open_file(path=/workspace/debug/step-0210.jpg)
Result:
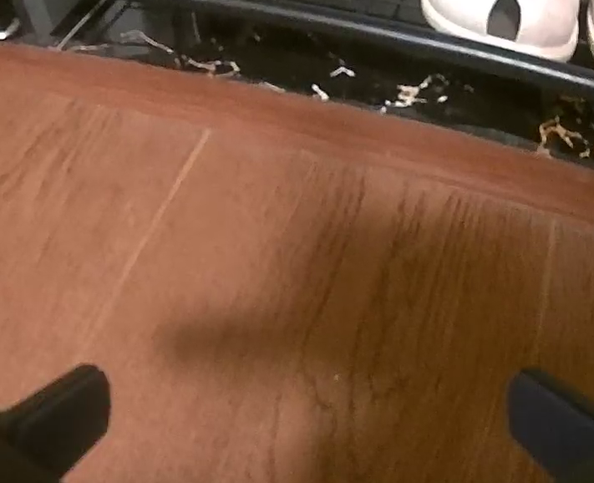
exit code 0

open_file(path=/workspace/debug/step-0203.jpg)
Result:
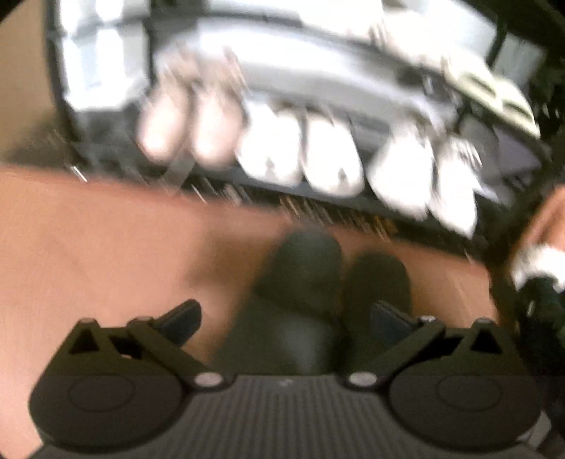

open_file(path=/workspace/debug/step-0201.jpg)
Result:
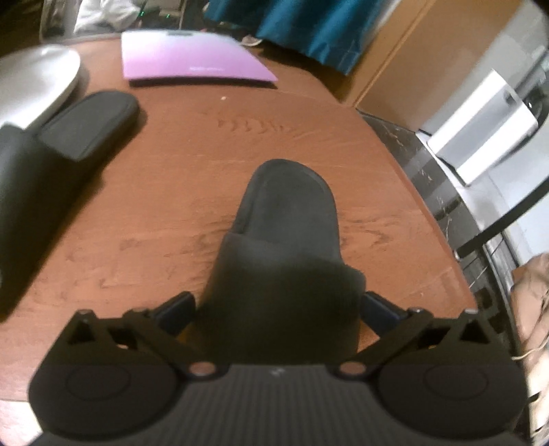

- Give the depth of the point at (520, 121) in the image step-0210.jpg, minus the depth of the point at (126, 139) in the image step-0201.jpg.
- 11.7 centimeters
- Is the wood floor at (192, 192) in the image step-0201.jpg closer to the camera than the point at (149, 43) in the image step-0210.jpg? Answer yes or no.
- Yes
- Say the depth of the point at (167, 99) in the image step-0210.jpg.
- 35.0 centimeters
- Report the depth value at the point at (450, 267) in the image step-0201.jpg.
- 32.7 centimeters
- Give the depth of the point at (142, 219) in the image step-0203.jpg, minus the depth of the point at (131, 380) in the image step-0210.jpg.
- 8.6 centimeters
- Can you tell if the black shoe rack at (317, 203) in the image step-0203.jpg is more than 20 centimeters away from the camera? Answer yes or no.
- Yes
